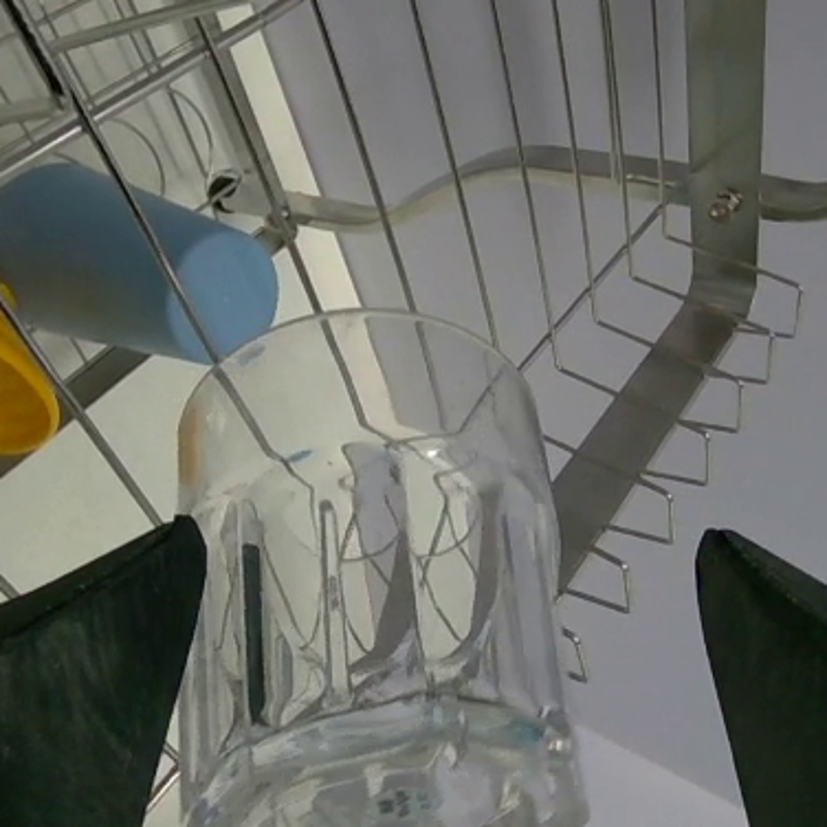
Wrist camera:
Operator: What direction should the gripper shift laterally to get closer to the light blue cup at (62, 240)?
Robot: Left
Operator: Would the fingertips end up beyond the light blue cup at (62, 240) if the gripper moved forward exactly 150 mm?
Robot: No
